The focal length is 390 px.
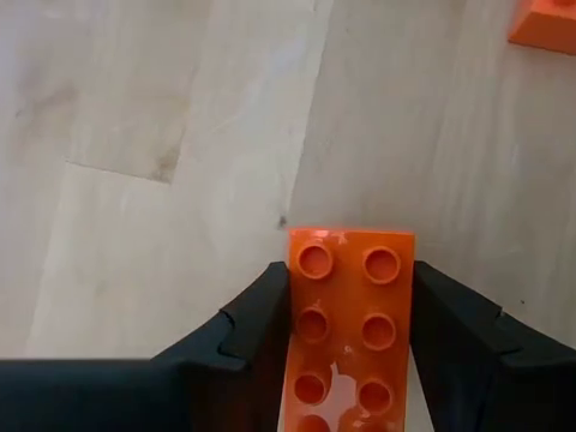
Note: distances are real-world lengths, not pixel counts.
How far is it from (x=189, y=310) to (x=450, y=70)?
13.0cm

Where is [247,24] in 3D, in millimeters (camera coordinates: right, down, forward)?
(-15, -73, 149)

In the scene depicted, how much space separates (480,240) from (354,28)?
0.089 m

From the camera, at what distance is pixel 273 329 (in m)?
0.077

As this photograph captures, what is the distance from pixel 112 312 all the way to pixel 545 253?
16.1cm

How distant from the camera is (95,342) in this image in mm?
155

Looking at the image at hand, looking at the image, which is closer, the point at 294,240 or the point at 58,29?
the point at 294,240

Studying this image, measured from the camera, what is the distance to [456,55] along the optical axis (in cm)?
13.6

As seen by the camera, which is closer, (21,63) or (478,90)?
(478,90)

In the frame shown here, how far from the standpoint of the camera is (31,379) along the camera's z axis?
3.6 centimetres

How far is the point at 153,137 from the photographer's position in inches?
6.06

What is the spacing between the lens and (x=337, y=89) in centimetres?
14.2

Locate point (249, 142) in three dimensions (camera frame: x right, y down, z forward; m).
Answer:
(-0.014, -0.028, 0.147)

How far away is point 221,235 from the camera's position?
0.484 feet

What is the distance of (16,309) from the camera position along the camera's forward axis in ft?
0.528

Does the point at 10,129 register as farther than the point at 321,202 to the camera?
Yes

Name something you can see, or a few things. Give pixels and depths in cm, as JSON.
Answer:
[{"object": "long orange studded plastic brick", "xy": [347, 330], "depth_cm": 9.5}]

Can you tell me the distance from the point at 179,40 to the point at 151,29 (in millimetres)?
13
